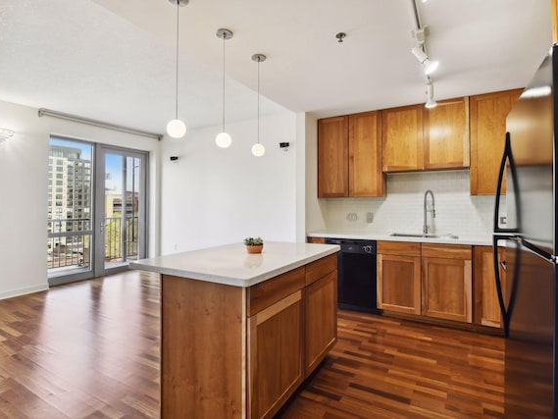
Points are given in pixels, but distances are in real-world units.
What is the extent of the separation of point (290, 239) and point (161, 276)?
293cm

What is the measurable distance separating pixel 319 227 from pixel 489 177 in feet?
6.91

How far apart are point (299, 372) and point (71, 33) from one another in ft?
10.5

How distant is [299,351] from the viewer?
203 cm

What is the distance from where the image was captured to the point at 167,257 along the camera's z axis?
2.04 m

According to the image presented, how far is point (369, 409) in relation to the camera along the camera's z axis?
75.5 inches

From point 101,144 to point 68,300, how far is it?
276 centimetres

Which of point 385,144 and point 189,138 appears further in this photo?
point 189,138

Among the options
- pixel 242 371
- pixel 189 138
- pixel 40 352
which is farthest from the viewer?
pixel 189 138

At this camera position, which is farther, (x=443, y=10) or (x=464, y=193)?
(x=464, y=193)

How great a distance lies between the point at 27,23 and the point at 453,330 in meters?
4.74

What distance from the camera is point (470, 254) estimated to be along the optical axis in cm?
307

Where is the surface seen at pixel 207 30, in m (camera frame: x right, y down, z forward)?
(-0.49, -1.24, 2.16)

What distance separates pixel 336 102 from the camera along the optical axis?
3.61 metres

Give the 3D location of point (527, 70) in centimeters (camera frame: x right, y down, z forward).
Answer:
(224, -126, 271)

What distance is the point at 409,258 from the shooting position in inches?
133

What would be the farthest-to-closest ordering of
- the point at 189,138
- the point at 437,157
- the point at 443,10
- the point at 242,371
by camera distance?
the point at 189,138
the point at 437,157
the point at 443,10
the point at 242,371

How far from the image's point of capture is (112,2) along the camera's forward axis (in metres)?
1.84

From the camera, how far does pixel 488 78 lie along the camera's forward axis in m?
2.89

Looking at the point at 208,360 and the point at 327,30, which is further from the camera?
the point at 327,30

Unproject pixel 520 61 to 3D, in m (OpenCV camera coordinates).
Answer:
(2.05, -1.26, 2.55)

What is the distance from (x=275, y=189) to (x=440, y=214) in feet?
7.64

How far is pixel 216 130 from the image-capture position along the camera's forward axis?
558cm
